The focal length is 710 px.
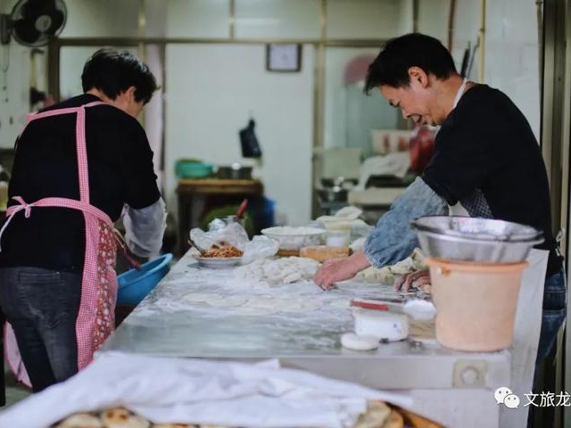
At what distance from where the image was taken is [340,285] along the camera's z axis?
105 inches

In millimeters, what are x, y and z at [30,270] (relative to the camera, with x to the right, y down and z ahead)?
(-921, 205, 2575)

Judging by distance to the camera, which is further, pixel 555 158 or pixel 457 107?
pixel 555 158

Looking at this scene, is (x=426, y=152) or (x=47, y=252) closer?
(x=47, y=252)

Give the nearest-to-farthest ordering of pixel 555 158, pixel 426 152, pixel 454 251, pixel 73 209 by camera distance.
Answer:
pixel 454 251, pixel 73 209, pixel 555 158, pixel 426 152

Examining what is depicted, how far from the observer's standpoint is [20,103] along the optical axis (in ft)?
24.7

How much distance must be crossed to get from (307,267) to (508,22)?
249 centimetres

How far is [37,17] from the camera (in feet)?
22.8

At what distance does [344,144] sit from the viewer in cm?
801

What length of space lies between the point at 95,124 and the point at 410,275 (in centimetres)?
130

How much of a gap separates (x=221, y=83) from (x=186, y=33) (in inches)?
27.0

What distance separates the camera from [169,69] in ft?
26.6

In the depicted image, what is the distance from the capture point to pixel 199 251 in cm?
326

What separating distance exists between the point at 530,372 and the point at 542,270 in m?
0.32

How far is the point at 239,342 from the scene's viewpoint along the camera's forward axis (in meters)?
1.91

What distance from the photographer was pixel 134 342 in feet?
6.24

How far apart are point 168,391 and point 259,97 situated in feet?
22.5

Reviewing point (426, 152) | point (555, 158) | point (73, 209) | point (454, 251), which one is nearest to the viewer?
point (454, 251)

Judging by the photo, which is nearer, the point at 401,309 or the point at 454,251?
the point at 454,251

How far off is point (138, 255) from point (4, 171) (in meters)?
3.68

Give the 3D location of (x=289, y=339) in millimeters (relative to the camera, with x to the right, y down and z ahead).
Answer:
(11, 341, 1936)

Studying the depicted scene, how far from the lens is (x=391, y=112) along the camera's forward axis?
7.93m

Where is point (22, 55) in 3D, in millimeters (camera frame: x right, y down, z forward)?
(-2771, -1670, 7507)
